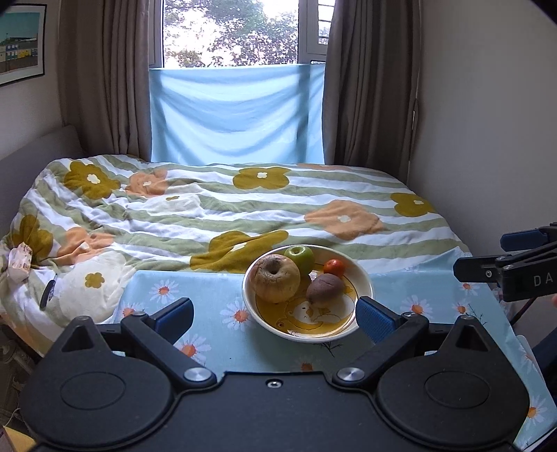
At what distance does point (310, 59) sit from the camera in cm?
129.1

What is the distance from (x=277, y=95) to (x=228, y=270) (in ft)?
3.987

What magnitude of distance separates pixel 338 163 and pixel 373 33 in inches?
34.77

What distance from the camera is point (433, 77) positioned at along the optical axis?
984 millimetres

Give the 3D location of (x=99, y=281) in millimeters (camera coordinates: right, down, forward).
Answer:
(-526, 120, 646)

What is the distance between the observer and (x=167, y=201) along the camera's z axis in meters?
1.046

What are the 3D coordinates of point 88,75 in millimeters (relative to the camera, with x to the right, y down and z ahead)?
(-1134, -1010, 1021)

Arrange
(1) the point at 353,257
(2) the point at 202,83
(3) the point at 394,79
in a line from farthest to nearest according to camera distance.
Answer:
(2) the point at 202,83
(3) the point at 394,79
(1) the point at 353,257

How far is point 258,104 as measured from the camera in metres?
1.443

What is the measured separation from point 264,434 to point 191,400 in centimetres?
2.0

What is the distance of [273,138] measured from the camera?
1569 mm

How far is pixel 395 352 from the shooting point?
2.76 inches

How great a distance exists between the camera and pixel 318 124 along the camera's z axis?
1.543 meters

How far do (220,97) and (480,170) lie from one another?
1.466 metres

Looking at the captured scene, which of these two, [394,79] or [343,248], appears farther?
[394,79]

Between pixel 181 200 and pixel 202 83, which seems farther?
pixel 202 83

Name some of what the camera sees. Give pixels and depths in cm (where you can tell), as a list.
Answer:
- daisy-print cloth [209,303]: 39.6 cm
- bowl [308,332]
- large yellow apple [276,278]: 35.6 cm
- green apple [300,257]: 41.1 cm
- small orange-red fruit [334,267]: 41.5 cm
- bed [209,209]: 100.7 cm

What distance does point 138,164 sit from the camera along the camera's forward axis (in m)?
1.353
